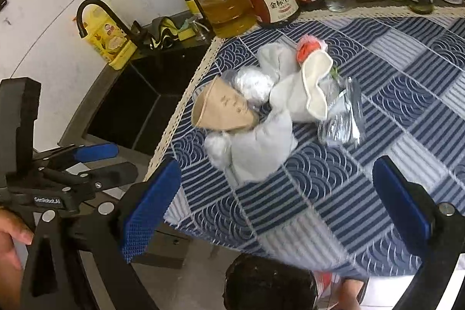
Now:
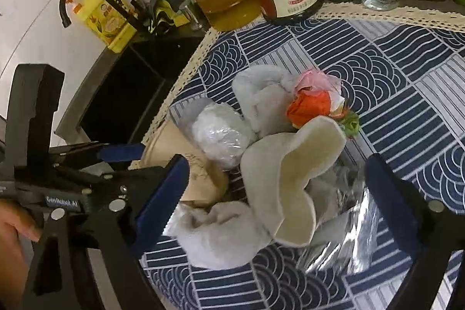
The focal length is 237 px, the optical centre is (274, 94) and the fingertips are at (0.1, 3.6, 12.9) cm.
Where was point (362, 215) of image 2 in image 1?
[351, 96]
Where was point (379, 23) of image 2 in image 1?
[340, 19]
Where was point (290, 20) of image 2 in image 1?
[279, 24]
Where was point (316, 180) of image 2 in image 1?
[322, 80]
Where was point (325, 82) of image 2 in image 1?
[316, 40]
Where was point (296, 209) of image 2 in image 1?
[315, 95]
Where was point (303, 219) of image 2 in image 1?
[320, 102]
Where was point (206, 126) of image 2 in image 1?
[245, 76]
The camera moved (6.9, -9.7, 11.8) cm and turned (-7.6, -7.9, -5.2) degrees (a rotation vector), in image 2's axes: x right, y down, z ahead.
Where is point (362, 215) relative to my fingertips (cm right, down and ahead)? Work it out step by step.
Same point in image 1: (351, 96)
Lens distortion: too large to triangulate
Depth by eye ≈ 12.2 cm
Right of the camera ≈ 5.3 cm
Down from the camera ≈ 7.3 cm
Offset = (right, down, depth) - fingertips = (5.3, 7.3, 12.2) - (0.1, 3.6, 12.9) = (5.2, 3.7, -0.7) cm
Would the fingertips close on that exact spot? no
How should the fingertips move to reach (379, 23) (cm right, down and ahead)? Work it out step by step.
Same point in image 1: (340, 19)
Lens distortion: noticeable, but triangulation still works here
With the camera's turn undone = (340, 19) rotated by (7.6, 7.9, 5.2) degrees = (390, -14)
Disparity in y = -14 - 23 = -37 px
Pixels from centre = -14 - 94 = -108 px
Depth = (focal length * move down - pixels from centre * move ahead) / disparity = (237 * (-9.7) - (-108) * 11.8) / (-37) = (-2298.9 - (-1274.4)) / (-37) = -1024.5 / (-37) = 27.7 cm
Right of the camera ≈ 13.7 cm
Down from the camera ≈ -9.4 cm
Offset = (right, down, depth) - fingertips = (13.7, -9.4, 27.7) - (0.1, 3.6, 12.9) = (13.6, -13.0, 14.8) cm
Would the fingertips close on that exact spot? no
